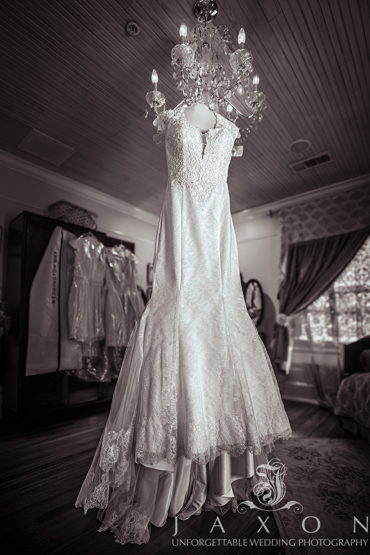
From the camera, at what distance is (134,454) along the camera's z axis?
4.44 feet

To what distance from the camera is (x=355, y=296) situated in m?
3.76

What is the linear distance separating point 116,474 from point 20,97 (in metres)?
2.83

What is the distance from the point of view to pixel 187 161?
1.68 meters

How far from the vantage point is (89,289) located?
328 cm

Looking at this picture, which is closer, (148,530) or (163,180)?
(148,530)

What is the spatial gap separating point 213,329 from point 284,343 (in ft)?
9.79

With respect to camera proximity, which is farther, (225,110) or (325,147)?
(325,147)

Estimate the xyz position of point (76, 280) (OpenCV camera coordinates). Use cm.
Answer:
(-113, 3, 317)

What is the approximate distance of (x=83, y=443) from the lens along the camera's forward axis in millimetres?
2426

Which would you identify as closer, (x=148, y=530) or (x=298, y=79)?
(x=148, y=530)

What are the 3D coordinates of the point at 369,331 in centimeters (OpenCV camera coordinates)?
(218, 64, 359)

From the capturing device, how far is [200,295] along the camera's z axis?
1577 millimetres

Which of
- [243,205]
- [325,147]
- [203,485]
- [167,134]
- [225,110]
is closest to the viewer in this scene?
[203,485]

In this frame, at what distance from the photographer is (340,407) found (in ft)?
9.34

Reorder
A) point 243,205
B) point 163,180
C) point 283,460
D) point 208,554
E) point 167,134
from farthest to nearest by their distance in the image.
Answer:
1. point 243,205
2. point 163,180
3. point 283,460
4. point 167,134
5. point 208,554

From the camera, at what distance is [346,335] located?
12.3 ft

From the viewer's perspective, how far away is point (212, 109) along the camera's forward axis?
1.82 meters

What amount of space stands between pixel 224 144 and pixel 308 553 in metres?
1.96

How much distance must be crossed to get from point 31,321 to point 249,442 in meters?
2.36

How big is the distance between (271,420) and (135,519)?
72cm

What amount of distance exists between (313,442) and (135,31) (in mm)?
3321

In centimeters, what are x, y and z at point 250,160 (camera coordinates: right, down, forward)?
(75, -134, 346)
